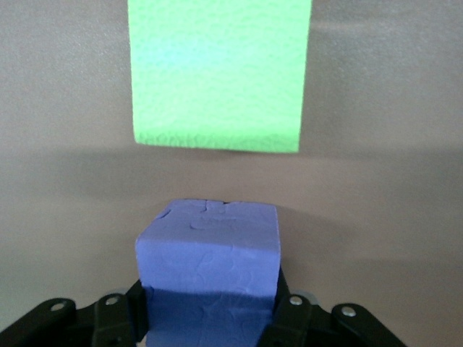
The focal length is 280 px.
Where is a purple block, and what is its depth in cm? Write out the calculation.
Position in the image: (207, 254)
Opposite edges: (139, 273), (278, 273)
Apparent size = 278 − 139 = 139 px
Real size ≈ 5.7 cm
Distance = focal length × real size ÷ apparent size = 280 × 5.7 ÷ 139 = 11.5 cm
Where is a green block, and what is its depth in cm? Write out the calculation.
Position in the image: (219, 64)
Opposite edges: (132, 76), (304, 76)
Apparent size = 304 − 132 = 172 px
Real size ≈ 6.0 cm
Distance = focal length × real size ÷ apparent size = 280 × 6.0 ÷ 172 = 9.8 cm
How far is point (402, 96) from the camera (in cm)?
14.2
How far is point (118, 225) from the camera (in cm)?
18.1
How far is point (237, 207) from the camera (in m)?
0.155
